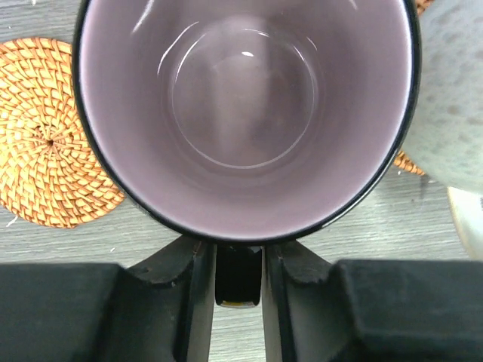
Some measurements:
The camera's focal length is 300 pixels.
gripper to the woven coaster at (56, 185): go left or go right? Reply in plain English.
Relative to the gripper, the woven coaster at (56, 185) is on the left.
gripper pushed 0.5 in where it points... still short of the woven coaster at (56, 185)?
yes
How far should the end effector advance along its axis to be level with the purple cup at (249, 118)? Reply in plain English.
Measured along the approach axis, the fingertips are short of the purple cup at (249, 118) by 1.5 in.
